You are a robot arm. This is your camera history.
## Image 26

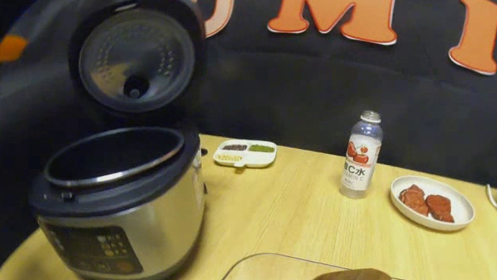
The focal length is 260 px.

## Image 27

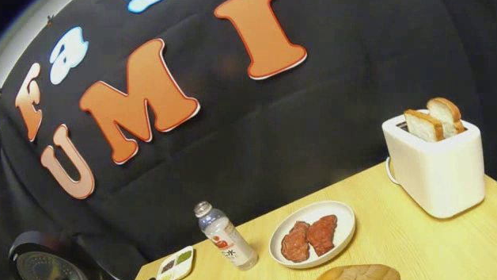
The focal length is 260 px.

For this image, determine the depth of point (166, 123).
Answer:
734 mm
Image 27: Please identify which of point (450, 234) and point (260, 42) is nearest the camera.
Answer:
point (450, 234)
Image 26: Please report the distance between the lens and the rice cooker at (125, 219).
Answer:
210 mm
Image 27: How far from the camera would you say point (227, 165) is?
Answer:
750 mm
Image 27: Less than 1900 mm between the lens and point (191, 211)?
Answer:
yes
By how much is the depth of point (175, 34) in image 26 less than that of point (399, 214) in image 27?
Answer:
114 mm
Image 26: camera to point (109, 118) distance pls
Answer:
385 mm
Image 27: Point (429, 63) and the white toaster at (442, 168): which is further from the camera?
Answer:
point (429, 63)
